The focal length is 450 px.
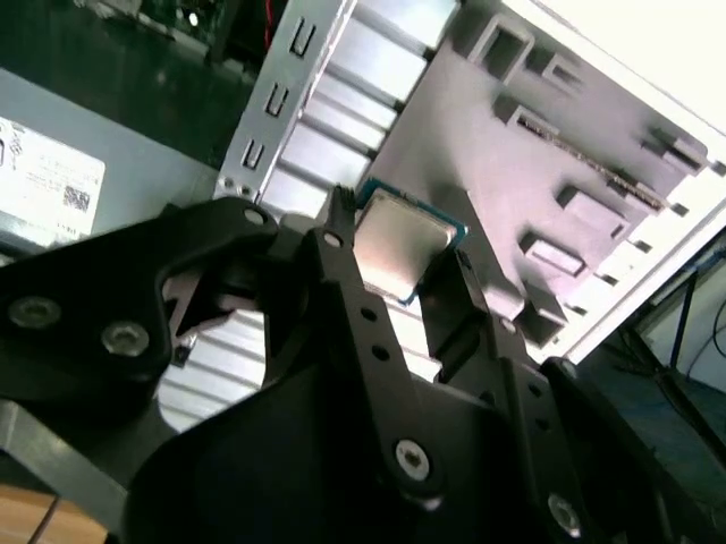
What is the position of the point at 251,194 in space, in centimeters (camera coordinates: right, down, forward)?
(-4.3, -2.9, 17.4)

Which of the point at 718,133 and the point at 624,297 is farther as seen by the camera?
the point at 624,297

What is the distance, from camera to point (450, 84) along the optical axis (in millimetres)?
309

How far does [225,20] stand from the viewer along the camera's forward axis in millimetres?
154

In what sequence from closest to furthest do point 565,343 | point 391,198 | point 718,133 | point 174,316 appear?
point 174,316 → point 391,198 → point 718,133 → point 565,343

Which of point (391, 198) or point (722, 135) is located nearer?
point (391, 198)

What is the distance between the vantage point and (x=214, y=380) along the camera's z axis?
47.4cm

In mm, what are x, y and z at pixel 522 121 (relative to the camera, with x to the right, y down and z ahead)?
(108, -99, 300)

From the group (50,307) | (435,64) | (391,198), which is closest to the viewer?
(50,307)

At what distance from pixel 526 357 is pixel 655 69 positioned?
297 mm

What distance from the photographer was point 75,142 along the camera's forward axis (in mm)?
177

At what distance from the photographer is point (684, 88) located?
31.3cm

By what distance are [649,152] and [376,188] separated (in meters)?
0.292

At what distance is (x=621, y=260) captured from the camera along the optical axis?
39.4cm

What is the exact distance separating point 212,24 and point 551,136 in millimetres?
234

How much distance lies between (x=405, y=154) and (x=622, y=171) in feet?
0.550

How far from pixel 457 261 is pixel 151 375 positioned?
0.101 meters

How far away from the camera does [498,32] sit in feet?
0.900

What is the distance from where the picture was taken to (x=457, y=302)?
0.132 metres

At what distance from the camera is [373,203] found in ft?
0.450

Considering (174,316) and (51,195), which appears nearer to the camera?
(174,316)

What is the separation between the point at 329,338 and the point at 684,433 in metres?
2.348

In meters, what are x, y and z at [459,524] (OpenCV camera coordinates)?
(0.014, 0.036, 0.064)
